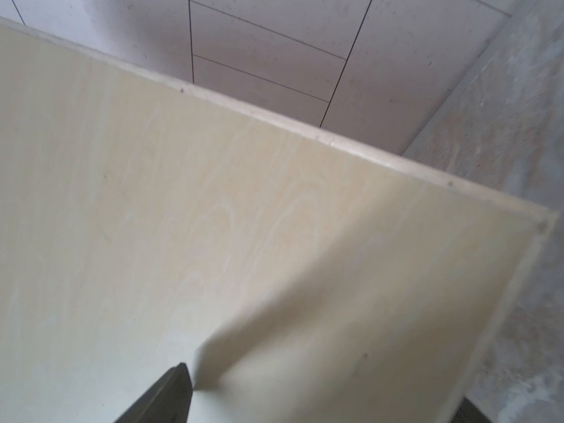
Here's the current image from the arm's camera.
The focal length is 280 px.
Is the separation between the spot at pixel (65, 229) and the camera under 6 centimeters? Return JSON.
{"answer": false}
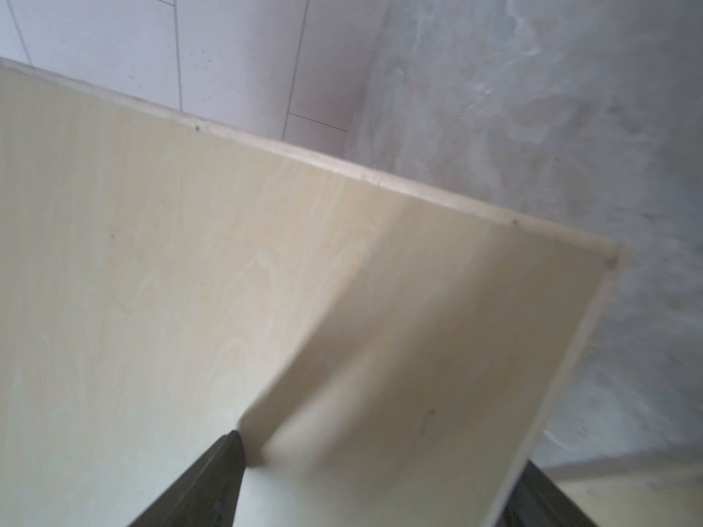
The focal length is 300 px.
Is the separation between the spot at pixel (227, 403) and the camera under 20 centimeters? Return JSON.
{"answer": true}
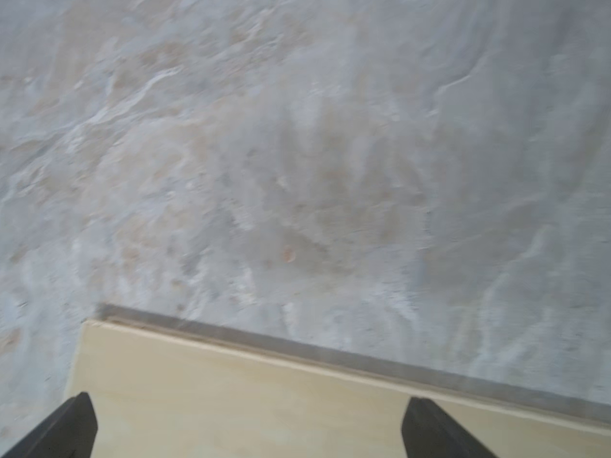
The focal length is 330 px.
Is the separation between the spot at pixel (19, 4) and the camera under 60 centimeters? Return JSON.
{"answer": true}
